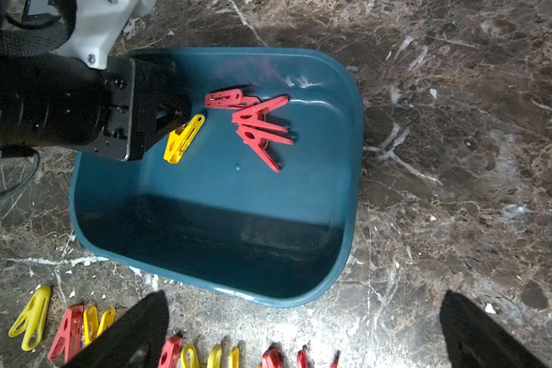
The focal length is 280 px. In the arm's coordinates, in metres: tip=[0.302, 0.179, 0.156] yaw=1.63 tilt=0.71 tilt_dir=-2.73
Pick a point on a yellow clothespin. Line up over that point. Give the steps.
Yellow clothespin: at (182, 140)
Spot straight below the gripper: (340, 261)
Gap right in the image ≈ -0.164 m
Gap up in the image ≈ 0.090 m
Image right, in the arm's axes = (cos(yaw), sin(yaw)) = (cos(1.63), sin(1.63)) = (-0.059, 0.998)
Image up, in the arm's axes = (-sin(yaw), cos(yaw)) = (-0.998, -0.059)
Move = gap right × image right + gap up × image up = -0.164 × (-0.059, 0.998) + 0.090 × (-0.998, -0.059) = (-0.080, -0.169) m
New position = tip + move = (0.302, 0.179) + (-0.080, -0.169) = (0.222, 0.010) m
Length of the move = √((-0.080)² + (-0.169)²) = 0.187 m
Lined up already (within 0.02 m)? 0.187 ≥ 0.02, so no
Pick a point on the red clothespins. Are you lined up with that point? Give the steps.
Red clothespins: at (259, 125)
Spot straight below the gripper: (340, 261)
Gap right in the image ≈ -0.081 m
Gap up in the image ≈ 0.099 m
Image right, in the arm's axes = (cos(yaw), sin(yaw)) = (cos(1.63), sin(1.63)) = (-0.059, 0.998)
Image up, in the arm's axes = (-sin(yaw), cos(yaw)) = (-0.998, -0.059)
Move = gap right × image right + gap up × image up = -0.081 × (-0.059, 0.998) + 0.099 × (-0.998, -0.059) = (-0.094, -0.087) m
New position = tip + move = (0.302, 0.179) + (-0.094, -0.087) = (0.208, 0.092) m
Length of the move = √((-0.094)² + (-0.087)²) = 0.128 m
Lined up (within 0.02 m)? 0.128 ≥ 0.02, so no
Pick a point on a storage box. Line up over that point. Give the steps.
Storage box: at (211, 200)
Spot straight below the gripper: (340, 261)
Gap right in the image ≈ -0.136 m
Gap up in the image ≈ 0.035 m
Image right, in the arm's axes = (cos(yaw), sin(yaw)) = (cos(1.63), sin(1.63)) = (-0.059, 0.998)
Image up, in the arm's axes = (-sin(yaw), cos(yaw)) = (-0.998, -0.059)
Move = gap right × image right + gap up × image up = -0.136 × (-0.059, 0.998) + 0.035 × (-0.998, -0.059) = (-0.027, -0.138) m
New position = tip + move = (0.302, 0.179) + (-0.027, -0.138) = (0.275, 0.041) m
Length of the move = √((-0.027)² + (-0.138)²) = 0.141 m
Lined up already (within 0.02 m)? 0.141 ≥ 0.02, so no
